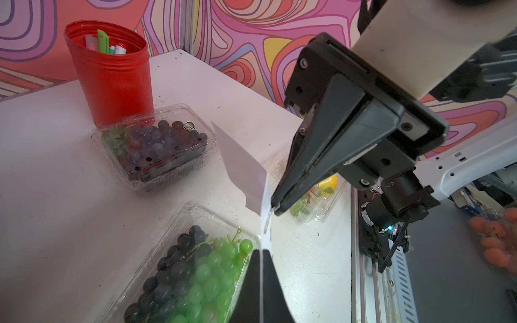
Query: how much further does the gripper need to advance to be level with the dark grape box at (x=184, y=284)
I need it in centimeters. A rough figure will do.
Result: 6cm
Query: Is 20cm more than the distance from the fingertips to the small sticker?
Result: No
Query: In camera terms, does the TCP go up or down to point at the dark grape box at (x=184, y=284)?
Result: Down
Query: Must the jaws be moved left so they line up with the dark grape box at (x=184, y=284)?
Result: Yes
